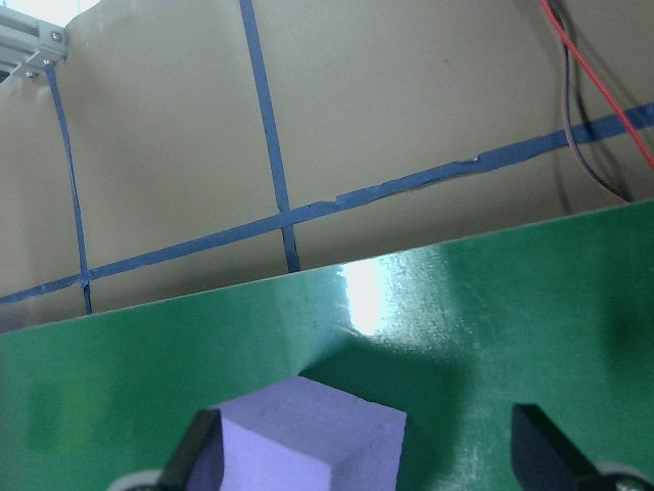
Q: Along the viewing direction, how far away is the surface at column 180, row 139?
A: About 37.8 cm
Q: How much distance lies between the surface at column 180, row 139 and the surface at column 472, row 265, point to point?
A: About 27.6 cm
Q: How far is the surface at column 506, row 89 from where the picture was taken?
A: About 24.6 cm
